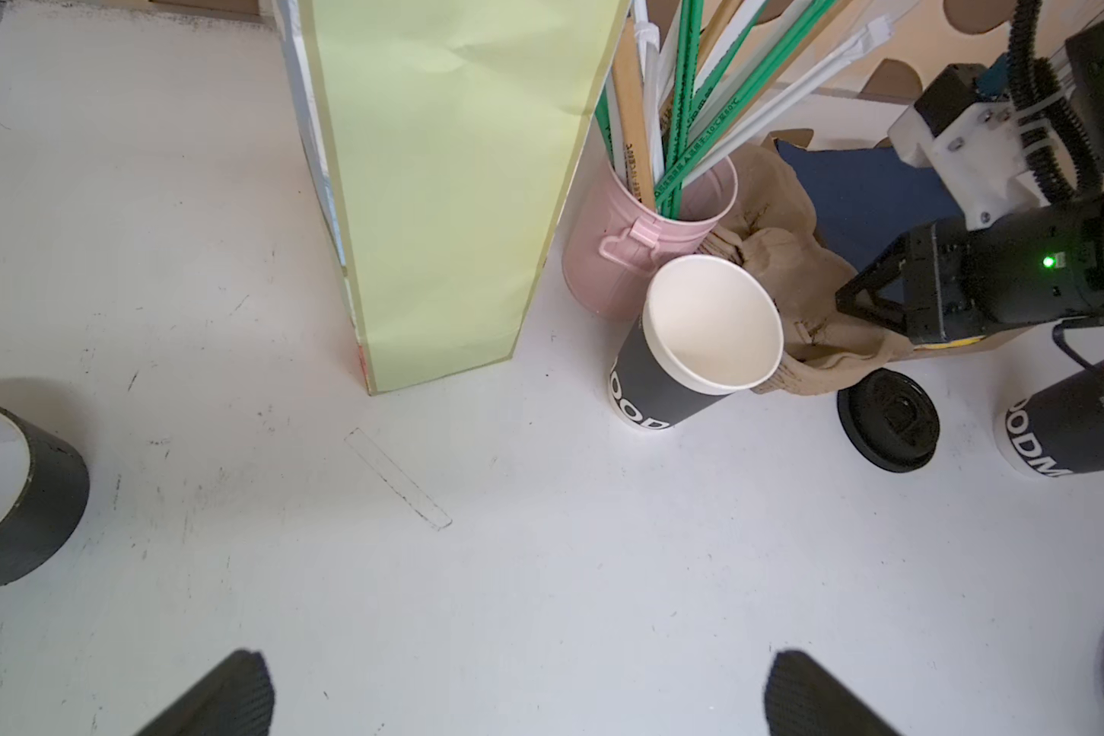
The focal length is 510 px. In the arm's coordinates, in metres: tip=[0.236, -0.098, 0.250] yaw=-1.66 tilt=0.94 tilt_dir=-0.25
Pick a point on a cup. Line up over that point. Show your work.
Cup: at (703, 342)
Going straight down, the gripper lands at: (429, 670)
Gap right in the picture ≈ 0.144 m
Gap up in the picture ≈ 0.163 m
Picture right, in the arm's axes = (cos(yaw), sin(yaw)) = (cos(-1.66), sin(-1.66)) = (-0.089, -0.996)
Picture up, in the arm's axes = (-sin(yaw), cos(yaw)) = (0.996, -0.089)
Move = gap right · picture right + gap up · picture up = 0.144 · (-0.089, -0.996) + 0.163 · (0.996, -0.089) = (0.150, -0.158) m
Goal = tip + move = (0.236, -0.098) + (0.150, -0.158) = (0.386, -0.256) m
Distance to move = √(0.150² + (-0.158)²) = 0.218 m
Lined up before the move (within 0.02 m)? 0.218 ≥ 0.02, so no
